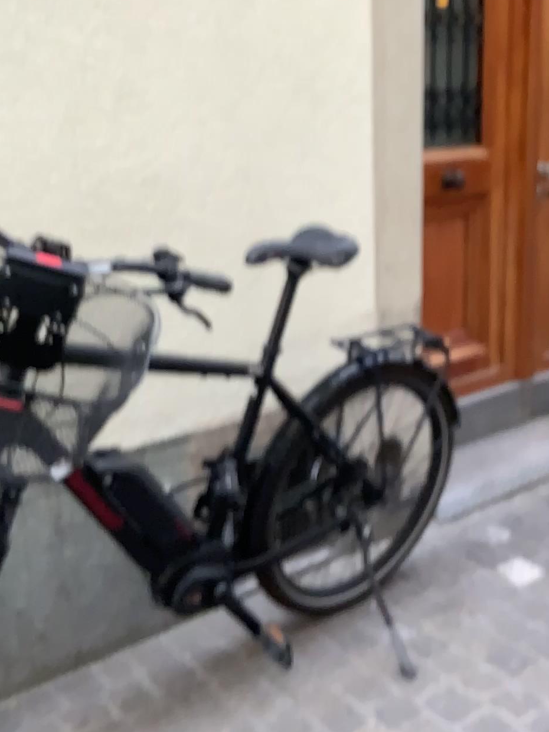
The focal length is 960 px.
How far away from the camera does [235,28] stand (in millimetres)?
2272

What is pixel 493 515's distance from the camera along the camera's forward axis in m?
3.02

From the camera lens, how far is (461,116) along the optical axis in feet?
10.6

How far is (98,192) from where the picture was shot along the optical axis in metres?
2.16

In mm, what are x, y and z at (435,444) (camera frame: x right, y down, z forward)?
(427, 208, 2545)

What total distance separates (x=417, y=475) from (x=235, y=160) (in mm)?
1058

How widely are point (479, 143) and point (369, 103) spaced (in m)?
0.86

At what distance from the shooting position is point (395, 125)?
104 inches

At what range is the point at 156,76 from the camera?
7.16 ft

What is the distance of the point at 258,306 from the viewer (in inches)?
96.6

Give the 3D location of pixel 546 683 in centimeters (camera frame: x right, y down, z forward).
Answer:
(62, 73, 223)

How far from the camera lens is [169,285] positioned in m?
1.89

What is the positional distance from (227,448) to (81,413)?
0.80 metres

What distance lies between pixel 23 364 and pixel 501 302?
243 centimetres

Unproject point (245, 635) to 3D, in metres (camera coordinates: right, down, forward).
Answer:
(-0.07, 0.66, 2.44)

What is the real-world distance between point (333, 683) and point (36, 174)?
1.33m

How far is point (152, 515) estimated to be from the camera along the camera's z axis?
6.54 ft
